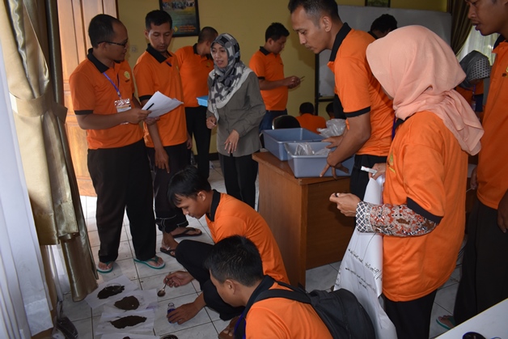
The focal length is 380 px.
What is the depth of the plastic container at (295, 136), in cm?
272.0
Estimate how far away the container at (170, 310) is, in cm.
210.2
